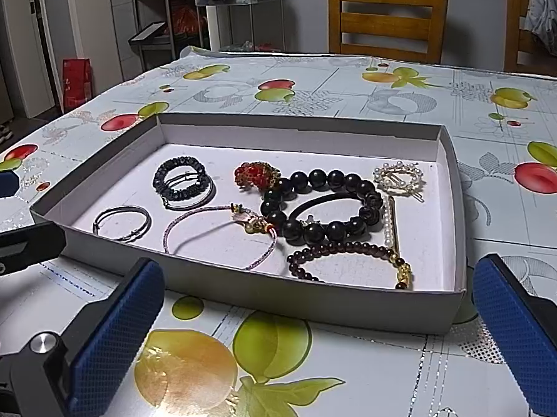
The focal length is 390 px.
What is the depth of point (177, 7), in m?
2.432
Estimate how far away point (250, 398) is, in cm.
15.5
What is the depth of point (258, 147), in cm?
37.5
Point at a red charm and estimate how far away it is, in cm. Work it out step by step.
Position in the image: (257, 174)
Edge pixels: (233, 173), (278, 179)
Size in the image = √((278 − 233)² + (179 − 173)²) = 45 px
True size ≈ 3.8 cm
Depth = focal length × true size ÷ size in the image = 390 × 3.8 ÷ 45 = 32.9 cm
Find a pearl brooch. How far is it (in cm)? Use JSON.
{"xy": [398, 177], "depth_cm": 31.8}
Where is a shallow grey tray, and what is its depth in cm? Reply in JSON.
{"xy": [320, 312], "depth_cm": 18.8}
